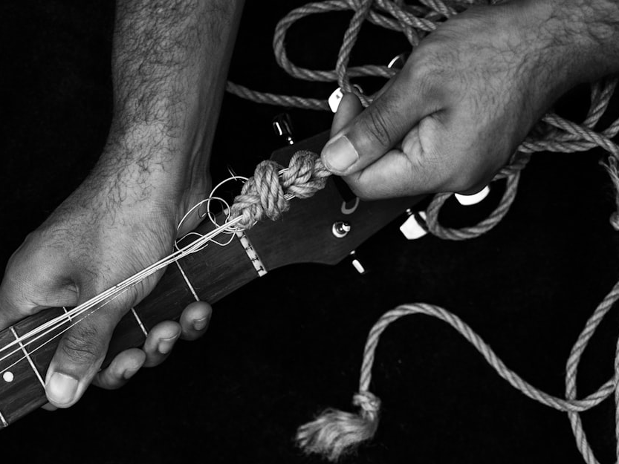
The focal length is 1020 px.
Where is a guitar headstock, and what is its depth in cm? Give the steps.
Position in the image: (322, 220)
Edges: (252, 243), (420, 197)
Size in the image = √((420 − 252)² + (243 − 197)²) = 174 px
Actual size ≈ 9.6 cm
Distance from the camera = focal length × actual size / size in the image = 1020 × 9.6 / 174 = 56.3 cm
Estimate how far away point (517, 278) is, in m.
0.656
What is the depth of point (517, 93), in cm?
51.1
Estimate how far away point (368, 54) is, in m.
0.664
